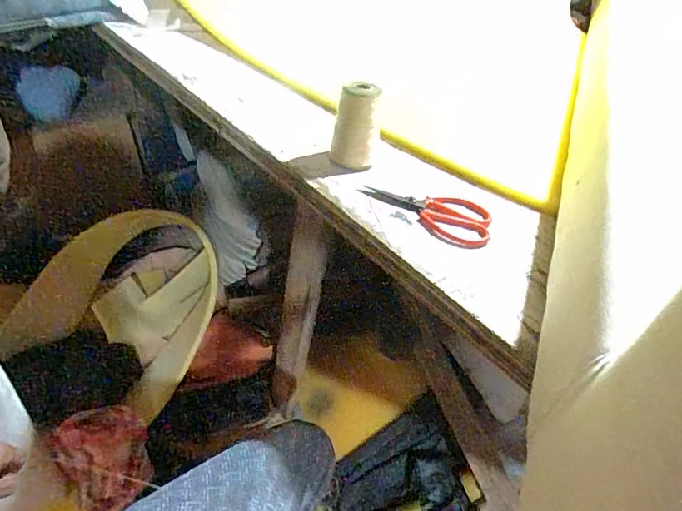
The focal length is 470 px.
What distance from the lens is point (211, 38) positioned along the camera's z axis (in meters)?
0.962

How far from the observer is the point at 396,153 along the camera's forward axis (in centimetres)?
74.5

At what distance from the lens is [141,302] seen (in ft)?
3.766

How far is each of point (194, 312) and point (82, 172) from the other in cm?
54.8

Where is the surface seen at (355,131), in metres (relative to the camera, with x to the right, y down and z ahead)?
(0.021, -0.175, 0.662)

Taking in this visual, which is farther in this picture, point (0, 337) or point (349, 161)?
point (0, 337)

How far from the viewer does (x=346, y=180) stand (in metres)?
0.683

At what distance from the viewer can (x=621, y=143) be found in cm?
126.8

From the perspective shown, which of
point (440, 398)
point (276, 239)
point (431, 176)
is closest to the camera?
point (431, 176)

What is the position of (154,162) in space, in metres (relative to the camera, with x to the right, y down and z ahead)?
(-0.512, -0.257, 1.327)

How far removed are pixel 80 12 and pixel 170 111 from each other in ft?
0.902

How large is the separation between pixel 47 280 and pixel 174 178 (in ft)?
1.388

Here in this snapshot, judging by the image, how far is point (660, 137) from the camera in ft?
4.317

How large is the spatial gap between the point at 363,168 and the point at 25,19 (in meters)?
0.749

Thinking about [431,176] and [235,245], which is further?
[235,245]

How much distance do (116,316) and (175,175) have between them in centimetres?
43.3

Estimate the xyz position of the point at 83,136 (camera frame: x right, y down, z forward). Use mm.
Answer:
(-671, -314, 1271)

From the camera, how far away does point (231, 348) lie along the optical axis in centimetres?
113.6

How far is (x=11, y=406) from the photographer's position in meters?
0.879

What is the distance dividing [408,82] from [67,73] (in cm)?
82.0

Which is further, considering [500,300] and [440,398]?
[440,398]

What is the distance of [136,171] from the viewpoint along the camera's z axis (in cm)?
135.4

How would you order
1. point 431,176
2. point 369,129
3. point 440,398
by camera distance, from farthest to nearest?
point 440,398
point 431,176
point 369,129
